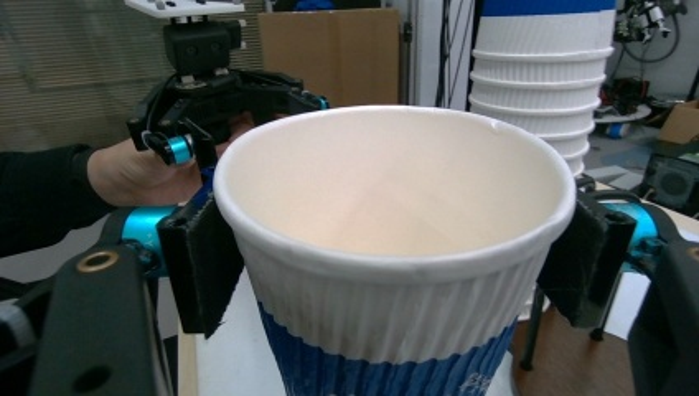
pixel 671,81 camera depth (meters): 2.73
camera-nearest of pixel 43,233 and pixel 656,147: pixel 43,233
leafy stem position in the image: no leafy stem in this image
distance camera to the cup @ 396,273 (meters): 0.05
